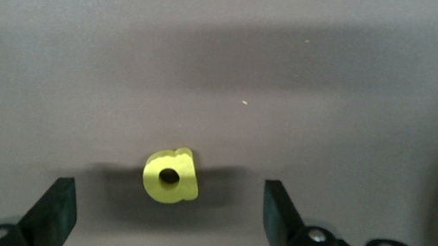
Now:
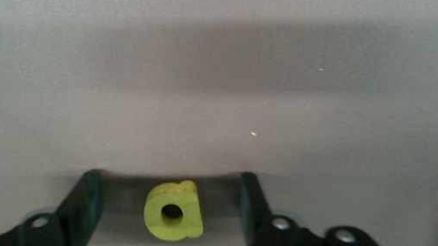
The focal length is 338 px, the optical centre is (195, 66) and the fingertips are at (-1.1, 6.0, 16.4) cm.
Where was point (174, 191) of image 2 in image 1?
[171, 157]
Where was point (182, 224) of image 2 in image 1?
[178, 187]
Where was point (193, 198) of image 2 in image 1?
[189, 162]
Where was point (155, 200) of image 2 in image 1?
[154, 164]
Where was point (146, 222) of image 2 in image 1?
[145, 186]
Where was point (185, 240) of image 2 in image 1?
[182, 203]
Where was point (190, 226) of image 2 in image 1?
[186, 189]
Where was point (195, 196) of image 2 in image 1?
[190, 160]
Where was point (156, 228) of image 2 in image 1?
[154, 191]
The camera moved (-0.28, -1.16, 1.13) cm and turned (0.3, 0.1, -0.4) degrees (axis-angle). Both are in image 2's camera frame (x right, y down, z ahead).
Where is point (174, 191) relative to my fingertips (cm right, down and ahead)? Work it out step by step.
Same point in image 1: (171, 157)
Lens distortion: small
Corrected for the turn = (171, 157) rotated by (-0.3, -0.1, 0.4) degrees = (170, 159)
Shift in y = 159 - 191 = -32 px
Pixels from centre = 159 - 66 = 93 px
Depth = (focal length * move down - pixels from centre * move ahead) / shift = (338 * (-1.16) - 93 * 1.13) / (-32) = (-392.08 - 105.09) / (-32) = -497.17 / (-32) = 15.5 cm
Right of the camera = (x - centre x) * depth / focal length = (174 - 195) * 15.5 / 338 = -1.0 cm
Down from the camera = (y - centre y) * depth / focal length = (191 - 66) * 15.5 / 338 = 5.7 cm
Offset = (right, down, depth) - fingertips = (-1.0, 5.7, 15.5) - (-1.1, 6.0, 16.4) = (0.1, -0.3, -0.9) cm
If I closed now, would that point be between the fingertips? yes
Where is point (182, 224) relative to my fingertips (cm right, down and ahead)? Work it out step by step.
Same point in image 1: (178, 187)
Lens distortion: small
Corrected for the turn = (178, 187) rotated by (-0.3, -0.1, 0.4) degrees = (177, 189)
Shift in y = 189 - 224 = -35 px
Pixels from centre = 189 - 66 = 123 px
Depth = (focal length * move down - pixels from centre * move ahead) / shift = (338 * (-1.16) - 123 * 1.13) / (-35) = (-392.08 - 138.99) / (-35) = -531.07 / (-35) = 15.2 cm
Right of the camera = (x - centre x) * depth / focal length = (182 - 195) * 15.2 / 338 = -0.6 cm
Down from the camera = (y - centre y) * depth / focal length = (224 - 66) * 15.2 / 338 = 7.1 cm
Offset = (right, down, depth) - fingertips = (-0.6, 7.1, 15.2) - (-1.1, 6.0, 16.4) = (0.5, 1.1, -1.2) cm
If I closed now, would that point be between the fingertips? maybe
